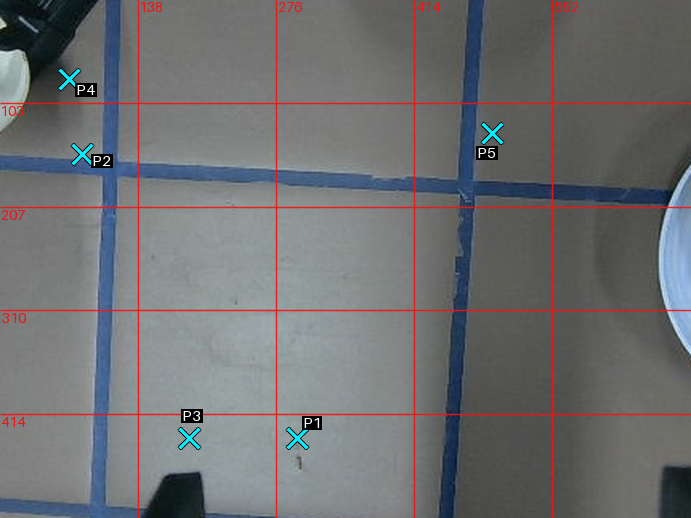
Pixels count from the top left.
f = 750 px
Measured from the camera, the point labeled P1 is 52.5 cm away.
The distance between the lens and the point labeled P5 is 48.2 cm.
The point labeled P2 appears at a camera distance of 50.2 cm.
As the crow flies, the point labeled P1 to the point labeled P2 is 24.0 cm.
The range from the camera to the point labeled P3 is 52.9 cm.
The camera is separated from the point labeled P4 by 49.4 cm.
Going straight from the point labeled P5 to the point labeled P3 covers 29.2 cm.
